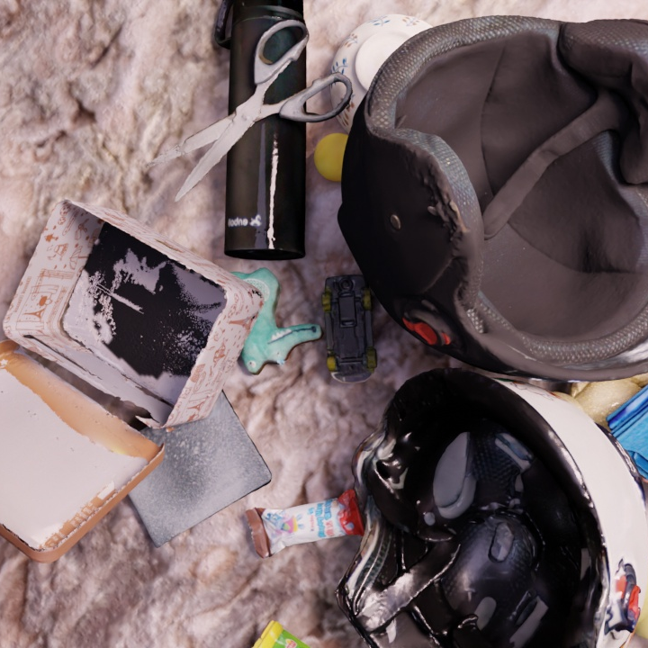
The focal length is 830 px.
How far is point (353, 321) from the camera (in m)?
0.676
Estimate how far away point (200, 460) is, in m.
0.708
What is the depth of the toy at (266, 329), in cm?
70.7
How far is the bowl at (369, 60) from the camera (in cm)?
68.6
